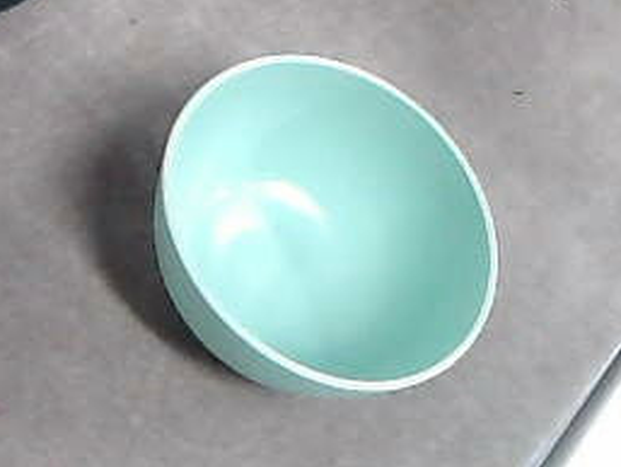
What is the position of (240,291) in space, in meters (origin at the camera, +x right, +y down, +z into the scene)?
(-0.025, 0.021, 0.391)

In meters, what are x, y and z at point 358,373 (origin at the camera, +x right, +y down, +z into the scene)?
(0.017, 0.048, 0.374)

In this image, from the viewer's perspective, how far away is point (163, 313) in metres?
0.374

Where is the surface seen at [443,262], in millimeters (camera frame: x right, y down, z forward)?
(48, 10, 392)

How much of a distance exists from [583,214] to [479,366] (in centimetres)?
10.1

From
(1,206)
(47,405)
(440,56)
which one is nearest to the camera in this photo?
(47,405)

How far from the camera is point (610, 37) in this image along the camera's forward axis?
0.546 m

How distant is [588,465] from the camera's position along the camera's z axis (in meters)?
0.429

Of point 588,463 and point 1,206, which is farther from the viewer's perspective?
point 588,463

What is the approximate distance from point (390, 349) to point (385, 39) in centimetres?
15.9

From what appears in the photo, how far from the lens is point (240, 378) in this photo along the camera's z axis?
0.377 metres

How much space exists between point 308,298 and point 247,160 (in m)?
0.055

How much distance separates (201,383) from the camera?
14.53 inches

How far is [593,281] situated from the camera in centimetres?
47.0

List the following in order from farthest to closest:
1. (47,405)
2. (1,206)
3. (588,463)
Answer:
1. (588,463)
2. (1,206)
3. (47,405)

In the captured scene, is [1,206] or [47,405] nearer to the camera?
[47,405]

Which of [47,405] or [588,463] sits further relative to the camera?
[588,463]

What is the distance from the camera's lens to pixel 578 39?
534 millimetres

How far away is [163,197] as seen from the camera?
1.089ft

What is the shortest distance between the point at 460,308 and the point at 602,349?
0.364ft

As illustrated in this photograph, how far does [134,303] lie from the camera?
14.59 inches

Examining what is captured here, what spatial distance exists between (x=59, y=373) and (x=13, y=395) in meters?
0.016

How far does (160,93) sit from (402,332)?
128mm
